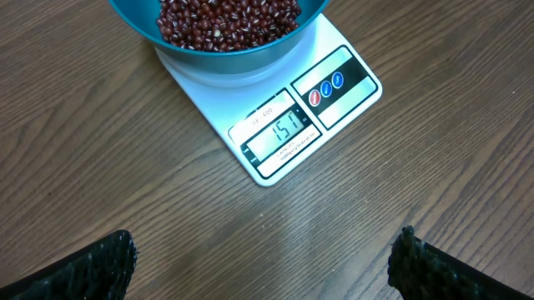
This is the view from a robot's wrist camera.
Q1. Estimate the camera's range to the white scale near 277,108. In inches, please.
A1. Depth: 9.7 inches.

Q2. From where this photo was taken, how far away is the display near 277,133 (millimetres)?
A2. The camera is 244 millimetres from the display near 277,133.

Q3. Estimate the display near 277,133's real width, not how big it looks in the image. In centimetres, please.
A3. About 2.1 centimetres.

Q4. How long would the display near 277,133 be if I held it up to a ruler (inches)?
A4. It comes to about 2.0 inches.

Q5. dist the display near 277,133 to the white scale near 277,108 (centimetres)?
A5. Looks like 2.3 centimetres.

